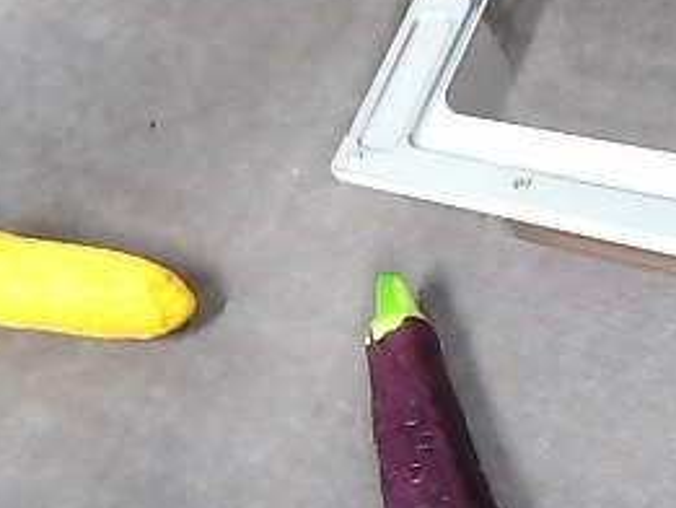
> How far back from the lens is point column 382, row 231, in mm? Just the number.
526
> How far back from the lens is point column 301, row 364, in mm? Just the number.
510
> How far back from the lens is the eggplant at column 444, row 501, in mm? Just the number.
422
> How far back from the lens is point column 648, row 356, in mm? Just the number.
456
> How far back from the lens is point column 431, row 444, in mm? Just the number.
437
